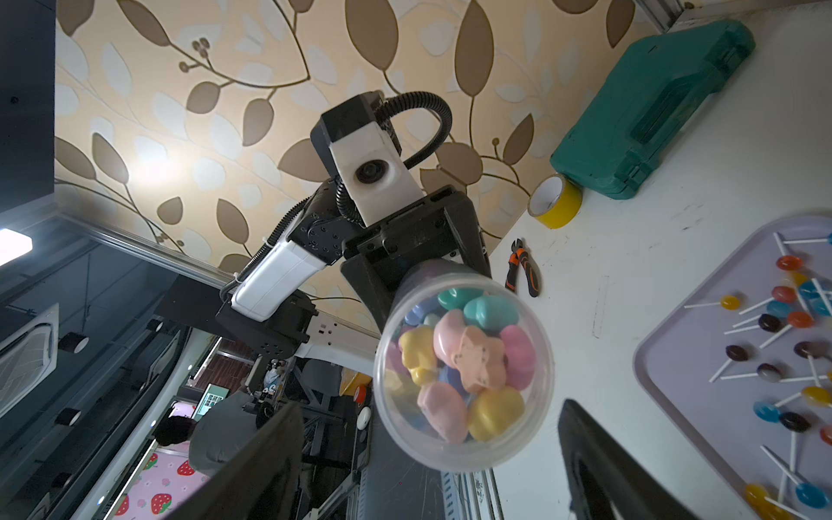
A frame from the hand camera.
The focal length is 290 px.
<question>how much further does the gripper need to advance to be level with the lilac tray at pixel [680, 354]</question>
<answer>About 18.0 cm</answer>
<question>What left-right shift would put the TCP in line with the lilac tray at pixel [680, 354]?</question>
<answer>Right 28.0 cm</answer>
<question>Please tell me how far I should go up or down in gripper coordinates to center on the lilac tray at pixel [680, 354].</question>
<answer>Down 14.7 cm</answer>
